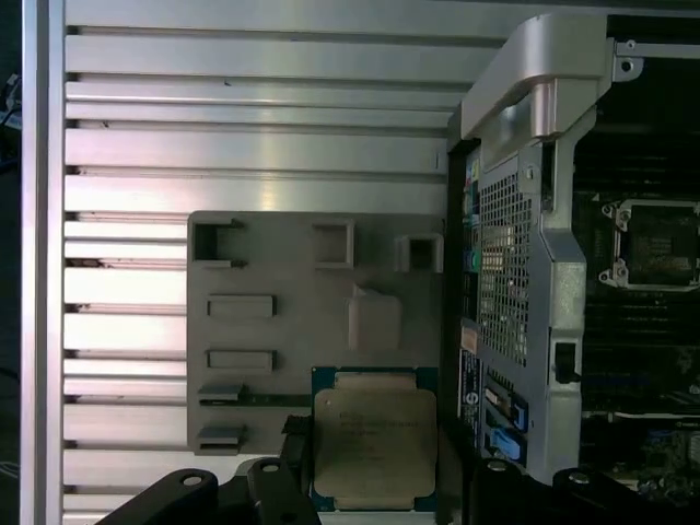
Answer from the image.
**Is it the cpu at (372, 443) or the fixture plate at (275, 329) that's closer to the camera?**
the cpu

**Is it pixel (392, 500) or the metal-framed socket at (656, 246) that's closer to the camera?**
pixel (392, 500)

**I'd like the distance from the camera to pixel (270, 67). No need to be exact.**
around 37cm

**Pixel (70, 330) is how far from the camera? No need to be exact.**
around 37cm

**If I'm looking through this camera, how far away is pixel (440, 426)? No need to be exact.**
around 14cm

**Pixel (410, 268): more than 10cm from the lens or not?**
yes

